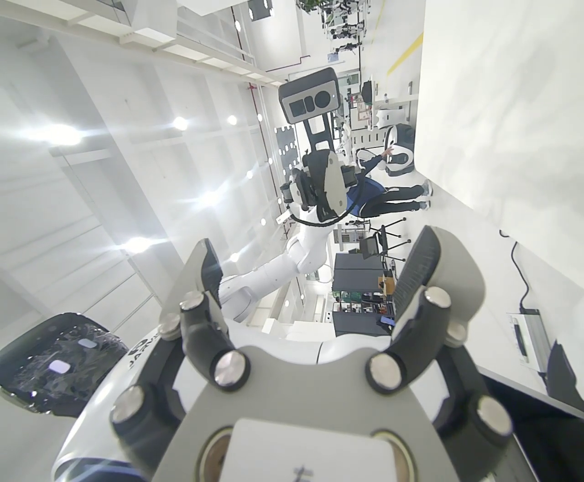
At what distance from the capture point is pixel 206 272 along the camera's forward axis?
0.097 m

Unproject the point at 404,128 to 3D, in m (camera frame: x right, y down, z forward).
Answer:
(1.300, -1.336, 2.780)

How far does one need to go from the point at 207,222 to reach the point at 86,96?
258.5 cm

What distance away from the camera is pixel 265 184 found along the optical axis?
6495 mm

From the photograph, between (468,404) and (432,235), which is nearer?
(468,404)

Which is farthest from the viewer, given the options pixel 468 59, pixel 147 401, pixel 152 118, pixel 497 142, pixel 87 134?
pixel 152 118

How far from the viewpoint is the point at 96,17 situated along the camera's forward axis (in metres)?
2.713

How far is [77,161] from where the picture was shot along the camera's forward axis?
276.3 centimetres

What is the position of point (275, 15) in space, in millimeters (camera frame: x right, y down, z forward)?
(-866, -5336, 5181)

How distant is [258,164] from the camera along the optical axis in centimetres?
611.1

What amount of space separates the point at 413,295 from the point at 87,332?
0.740 m

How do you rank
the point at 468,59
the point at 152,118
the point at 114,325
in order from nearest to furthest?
the point at 468,59, the point at 114,325, the point at 152,118

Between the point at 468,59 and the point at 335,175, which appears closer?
the point at 335,175

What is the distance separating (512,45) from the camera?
22.8 cm

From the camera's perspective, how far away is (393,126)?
2.939 m

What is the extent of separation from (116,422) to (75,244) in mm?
4196

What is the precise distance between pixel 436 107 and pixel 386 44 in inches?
185.83

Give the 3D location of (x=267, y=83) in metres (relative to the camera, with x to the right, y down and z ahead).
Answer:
(-1.281, -4.263, 6.083)

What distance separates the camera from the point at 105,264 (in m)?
3.067

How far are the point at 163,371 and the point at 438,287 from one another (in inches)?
3.92

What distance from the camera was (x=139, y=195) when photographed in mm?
3427

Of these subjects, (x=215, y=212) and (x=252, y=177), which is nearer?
(x=215, y=212)

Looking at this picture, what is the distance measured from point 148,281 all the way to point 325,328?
4.212 metres
